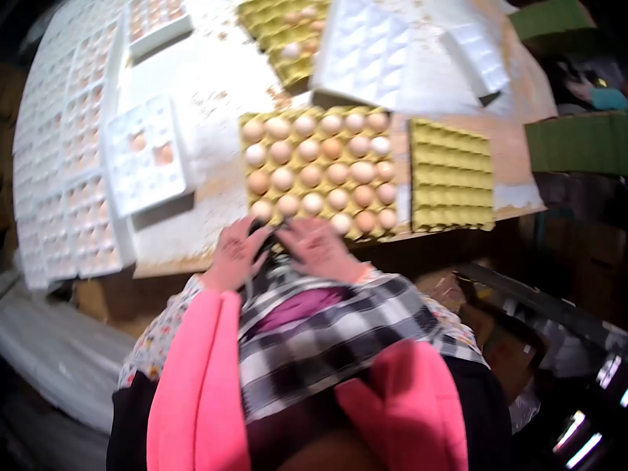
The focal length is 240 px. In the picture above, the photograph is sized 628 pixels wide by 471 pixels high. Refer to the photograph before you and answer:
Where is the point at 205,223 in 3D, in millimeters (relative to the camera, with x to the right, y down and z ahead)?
(-241, -27, 499)

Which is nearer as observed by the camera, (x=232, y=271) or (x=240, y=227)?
(x=232, y=271)

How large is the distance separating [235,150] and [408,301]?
45.3cm

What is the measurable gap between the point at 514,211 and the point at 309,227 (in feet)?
2.455

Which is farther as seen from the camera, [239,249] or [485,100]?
[485,100]

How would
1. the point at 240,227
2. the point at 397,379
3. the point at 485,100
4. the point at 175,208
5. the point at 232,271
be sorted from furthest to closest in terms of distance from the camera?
1. the point at 485,100
2. the point at 175,208
3. the point at 240,227
4. the point at 232,271
5. the point at 397,379

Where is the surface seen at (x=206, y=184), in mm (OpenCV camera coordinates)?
(-239, -114, 491)

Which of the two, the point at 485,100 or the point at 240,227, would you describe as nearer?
the point at 240,227

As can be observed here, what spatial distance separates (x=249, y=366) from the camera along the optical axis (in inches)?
6.44

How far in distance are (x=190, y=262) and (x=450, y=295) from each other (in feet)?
5.505

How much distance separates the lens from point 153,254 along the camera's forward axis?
1.632ft

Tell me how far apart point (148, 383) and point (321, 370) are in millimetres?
193

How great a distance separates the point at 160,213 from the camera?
47.7 cm

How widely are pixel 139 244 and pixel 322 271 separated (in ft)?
1.533

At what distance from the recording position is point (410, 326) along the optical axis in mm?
196

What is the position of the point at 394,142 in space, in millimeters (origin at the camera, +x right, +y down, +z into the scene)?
(200, -229, 540)

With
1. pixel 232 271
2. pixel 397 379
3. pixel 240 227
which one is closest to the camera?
pixel 397 379

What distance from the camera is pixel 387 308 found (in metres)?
0.211

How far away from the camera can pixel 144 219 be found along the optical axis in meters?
0.473

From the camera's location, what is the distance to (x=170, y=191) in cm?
42.0

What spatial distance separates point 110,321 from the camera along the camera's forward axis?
1.208m

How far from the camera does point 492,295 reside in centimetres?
155.3

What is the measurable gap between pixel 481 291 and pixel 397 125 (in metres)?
1.719
